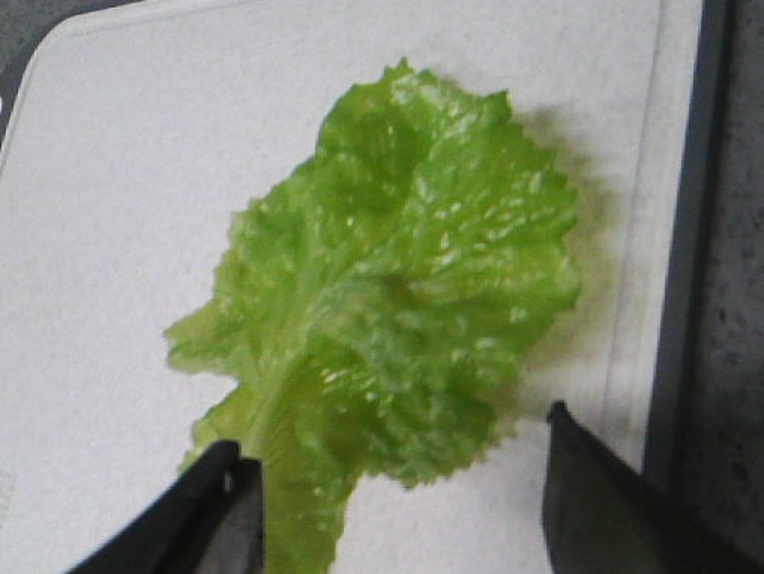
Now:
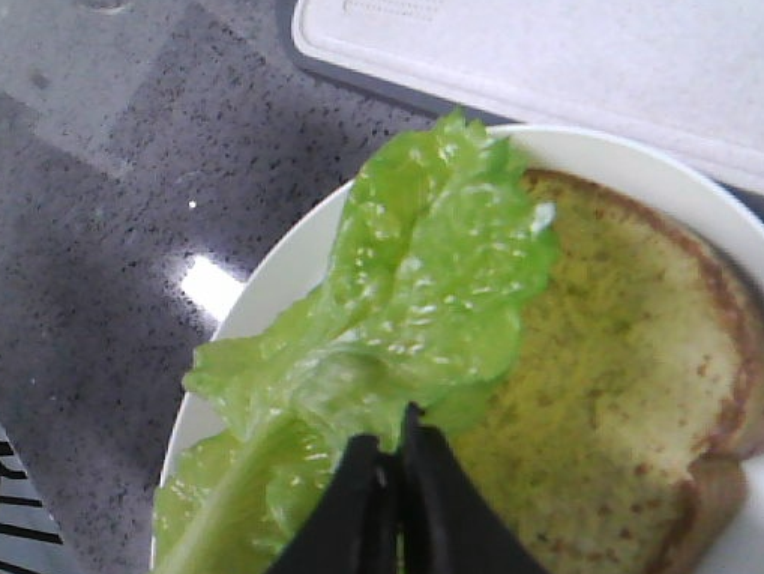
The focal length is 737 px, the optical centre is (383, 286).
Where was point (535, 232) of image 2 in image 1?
moved
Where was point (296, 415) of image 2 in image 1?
moved
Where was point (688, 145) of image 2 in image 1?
out of view
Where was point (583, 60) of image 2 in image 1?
out of view
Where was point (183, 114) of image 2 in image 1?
out of view
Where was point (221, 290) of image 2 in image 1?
out of view
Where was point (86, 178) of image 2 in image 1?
out of view
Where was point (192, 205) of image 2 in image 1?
out of view
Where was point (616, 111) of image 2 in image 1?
out of view
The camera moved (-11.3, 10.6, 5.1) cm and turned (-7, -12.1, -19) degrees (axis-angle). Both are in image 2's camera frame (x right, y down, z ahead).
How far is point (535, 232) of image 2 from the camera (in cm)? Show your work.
In image 1: it moved, so can't triangulate
Estimated depth: about 14.9 cm
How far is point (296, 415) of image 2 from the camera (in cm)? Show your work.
In image 1: it moved, so can't triangulate
Estimated depth: about 16.3 cm
